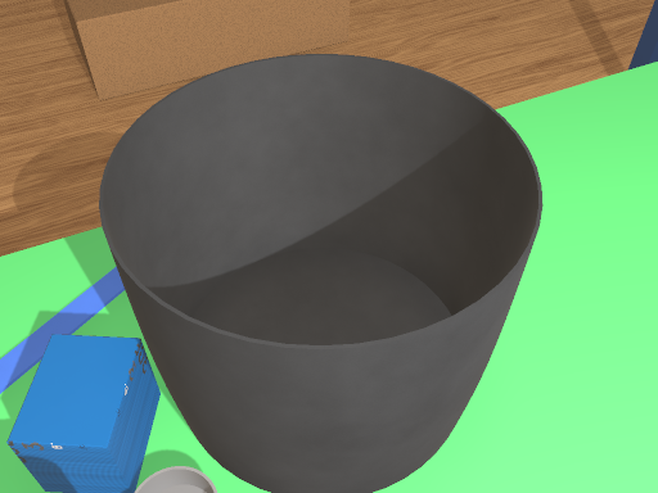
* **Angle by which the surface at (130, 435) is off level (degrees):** 90
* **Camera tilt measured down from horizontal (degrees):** 47
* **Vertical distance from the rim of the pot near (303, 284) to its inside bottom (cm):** 18
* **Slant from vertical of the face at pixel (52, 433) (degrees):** 90
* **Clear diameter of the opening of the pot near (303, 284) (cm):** 24
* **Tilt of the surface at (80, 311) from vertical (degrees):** 90
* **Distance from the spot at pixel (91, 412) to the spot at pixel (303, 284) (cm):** 21
